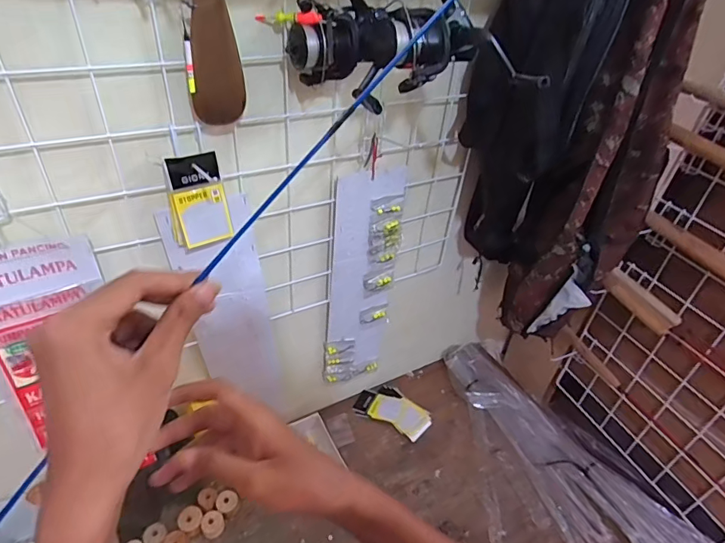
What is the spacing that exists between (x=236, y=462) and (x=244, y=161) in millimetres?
315

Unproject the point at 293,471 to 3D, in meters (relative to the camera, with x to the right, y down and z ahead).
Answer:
(-0.049, 0.142, 0.327)

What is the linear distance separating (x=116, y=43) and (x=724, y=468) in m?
0.940

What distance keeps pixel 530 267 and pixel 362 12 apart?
43.4cm

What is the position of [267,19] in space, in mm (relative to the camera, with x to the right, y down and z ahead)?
(-90, -240, 438)

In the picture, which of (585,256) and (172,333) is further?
(585,256)

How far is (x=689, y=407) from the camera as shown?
71.9 cm

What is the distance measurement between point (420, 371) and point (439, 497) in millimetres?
253

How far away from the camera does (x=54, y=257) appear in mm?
443

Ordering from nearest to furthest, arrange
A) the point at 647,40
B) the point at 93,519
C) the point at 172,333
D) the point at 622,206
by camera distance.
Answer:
the point at 93,519, the point at 172,333, the point at 647,40, the point at 622,206

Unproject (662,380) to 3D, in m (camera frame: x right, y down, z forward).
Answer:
(0.486, 0.178, 0.748)

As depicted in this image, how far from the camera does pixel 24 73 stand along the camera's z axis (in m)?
0.373

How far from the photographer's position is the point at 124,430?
233mm

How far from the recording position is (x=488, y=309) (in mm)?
1080

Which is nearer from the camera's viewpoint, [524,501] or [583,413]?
[524,501]

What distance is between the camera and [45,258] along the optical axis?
44.0 centimetres

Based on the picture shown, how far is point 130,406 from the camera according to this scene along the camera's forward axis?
23.7 cm

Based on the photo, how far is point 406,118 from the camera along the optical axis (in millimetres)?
585

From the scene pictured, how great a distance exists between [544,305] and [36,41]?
0.697m

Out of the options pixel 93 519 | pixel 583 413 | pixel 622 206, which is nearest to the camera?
pixel 93 519

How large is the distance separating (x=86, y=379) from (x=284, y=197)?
360 millimetres

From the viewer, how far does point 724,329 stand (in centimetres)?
64.7

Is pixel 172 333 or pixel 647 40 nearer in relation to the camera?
pixel 172 333
